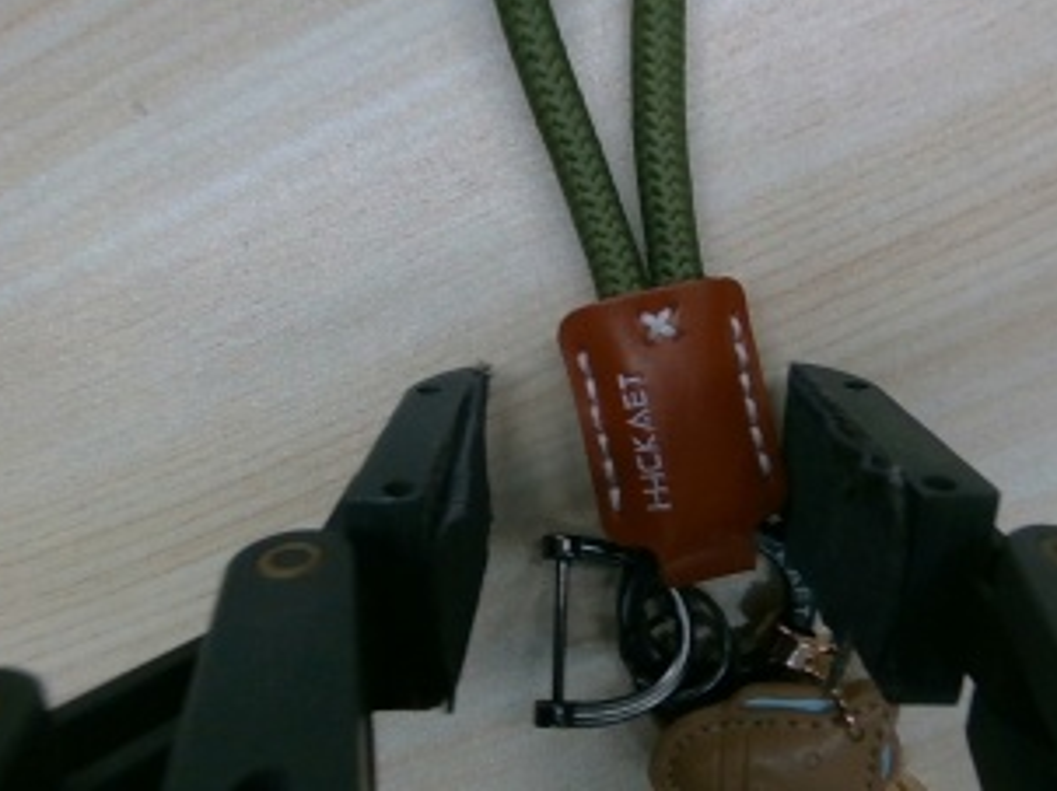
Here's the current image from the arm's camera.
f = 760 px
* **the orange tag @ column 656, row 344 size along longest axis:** 36 millimetres
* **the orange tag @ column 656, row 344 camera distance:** 92 millimetres
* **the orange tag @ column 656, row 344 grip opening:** 23 millimetres
